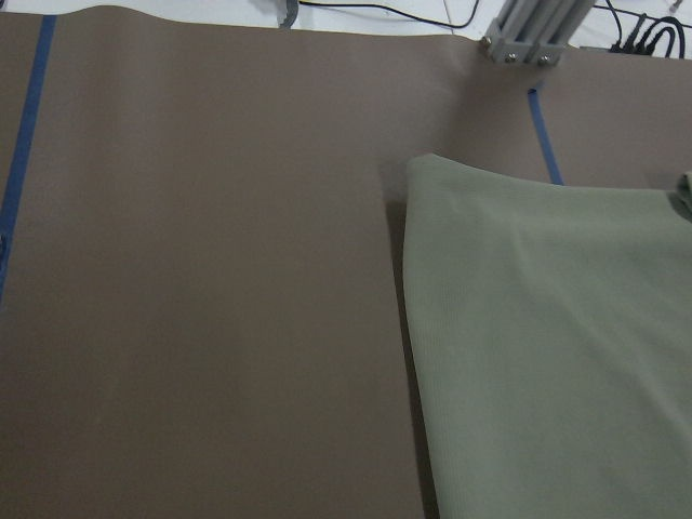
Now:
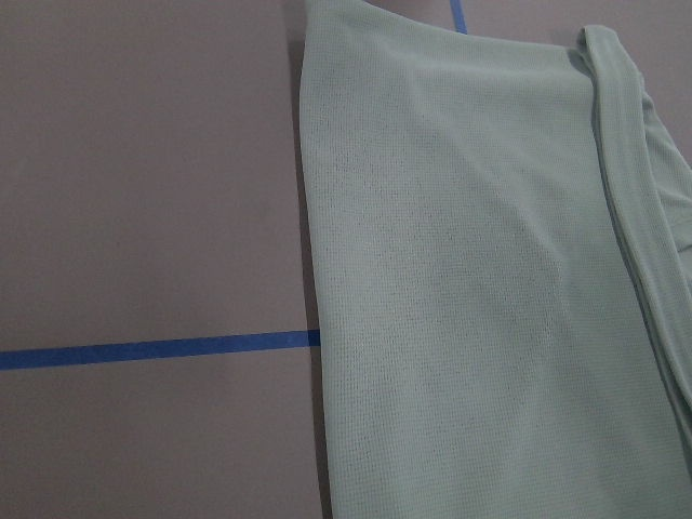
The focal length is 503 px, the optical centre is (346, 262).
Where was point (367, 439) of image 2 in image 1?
out of view
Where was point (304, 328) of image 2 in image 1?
out of view
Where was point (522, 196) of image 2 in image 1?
[642, 363]
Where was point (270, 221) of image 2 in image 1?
[385, 405]
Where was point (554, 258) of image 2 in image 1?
[685, 435]
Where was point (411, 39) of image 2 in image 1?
[510, 197]
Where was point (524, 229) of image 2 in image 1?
[649, 402]
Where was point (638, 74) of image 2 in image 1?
out of view
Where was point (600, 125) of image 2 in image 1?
out of view
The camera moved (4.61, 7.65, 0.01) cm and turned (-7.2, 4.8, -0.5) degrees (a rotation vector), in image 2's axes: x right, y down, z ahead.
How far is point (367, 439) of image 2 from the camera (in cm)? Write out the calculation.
Same point in image 1: out of view, so can't triangulate
Estimated depth ≈ 29.2 cm
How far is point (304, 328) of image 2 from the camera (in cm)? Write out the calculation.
Same point in image 1: out of view, so can't triangulate
Estimated depth ≈ 30.8 cm
